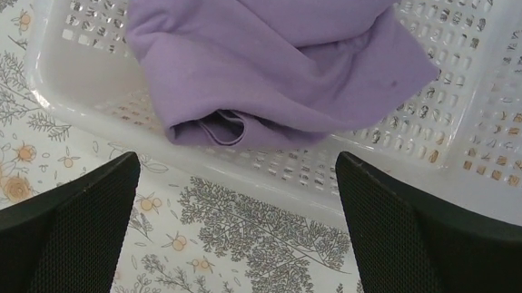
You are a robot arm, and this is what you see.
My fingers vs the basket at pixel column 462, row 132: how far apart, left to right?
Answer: right: 18.0 cm
